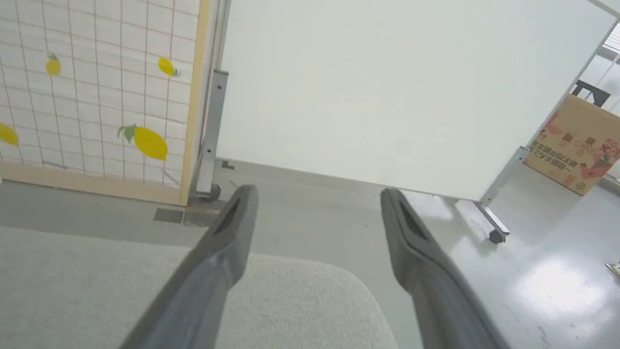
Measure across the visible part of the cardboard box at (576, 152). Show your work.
Real span ≈ 50.3 cm
Opposite edges: (555, 181), (607, 111)
Apparent span = sqrt((607 - 555)^2 + (181 - 111)^2) = 87 px
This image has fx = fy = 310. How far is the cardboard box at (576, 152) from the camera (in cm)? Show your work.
Distance = focal length * real span / apparent span = 310 * 50.3 / 87 = 179.2 cm
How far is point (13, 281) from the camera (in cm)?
29.7
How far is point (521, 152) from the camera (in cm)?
118.6
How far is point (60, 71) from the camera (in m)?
0.666
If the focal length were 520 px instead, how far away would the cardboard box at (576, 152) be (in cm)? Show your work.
Distance = focal length * real span / apparent span = 520 * 50.3 / 87 = 300.6 cm
